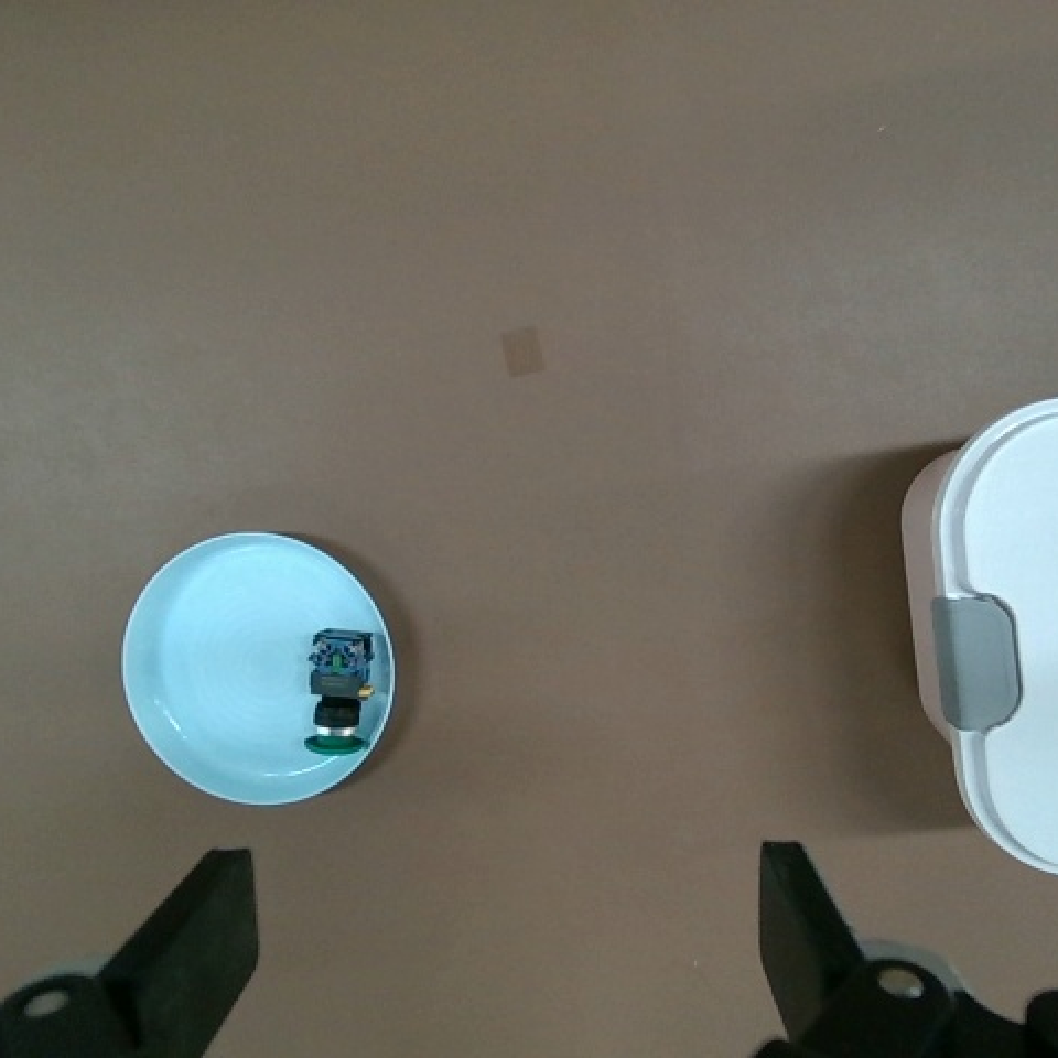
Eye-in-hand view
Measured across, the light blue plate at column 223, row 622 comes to 18 cm.
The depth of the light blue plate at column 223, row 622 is 58 cm.
